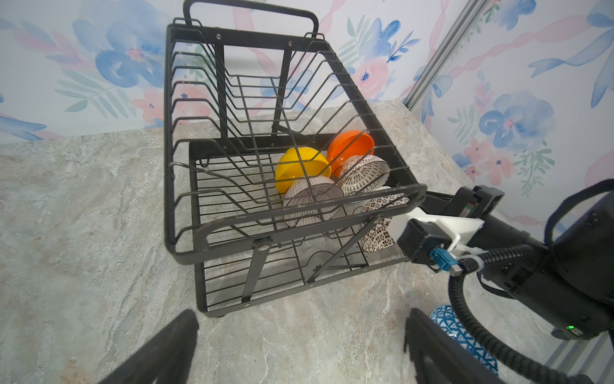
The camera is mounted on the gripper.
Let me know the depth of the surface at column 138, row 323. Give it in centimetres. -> approximately 29.9 cm
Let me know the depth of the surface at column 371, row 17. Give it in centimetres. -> approximately 50.5 cm
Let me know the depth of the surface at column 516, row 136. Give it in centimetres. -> approximately 57.6 cm
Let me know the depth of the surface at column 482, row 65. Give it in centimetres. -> approximately 60.6 cm
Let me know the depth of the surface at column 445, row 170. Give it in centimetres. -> approximately 63.6 cm
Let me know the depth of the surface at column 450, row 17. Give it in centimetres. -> approximately 59.8 cm
